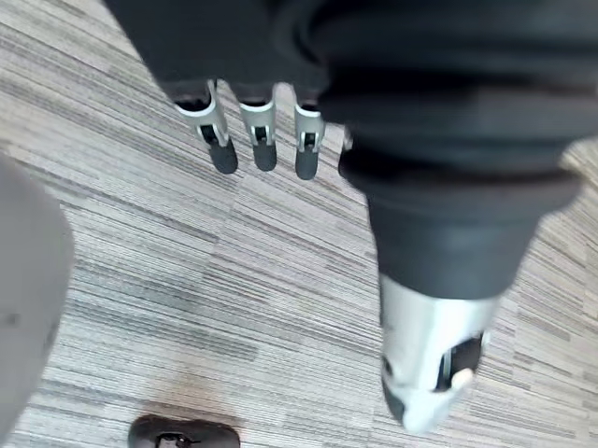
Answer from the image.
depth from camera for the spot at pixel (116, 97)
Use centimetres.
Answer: ~44 centimetres
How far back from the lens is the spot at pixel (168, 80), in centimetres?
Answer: ~9 centimetres
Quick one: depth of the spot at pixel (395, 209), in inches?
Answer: ~2 inches
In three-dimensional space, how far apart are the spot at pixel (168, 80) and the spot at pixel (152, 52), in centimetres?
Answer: ~1 centimetre
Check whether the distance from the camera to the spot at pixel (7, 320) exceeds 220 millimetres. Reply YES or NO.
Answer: NO
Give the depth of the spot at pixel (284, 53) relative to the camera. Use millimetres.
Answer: ~64 millimetres
